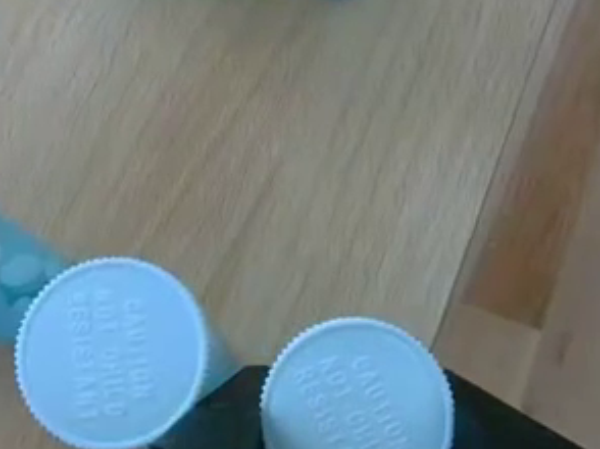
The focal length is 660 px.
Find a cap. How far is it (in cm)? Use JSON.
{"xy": [358, 403], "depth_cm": 8.7}
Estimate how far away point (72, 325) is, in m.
0.088
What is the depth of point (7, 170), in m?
0.154
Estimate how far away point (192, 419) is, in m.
0.083
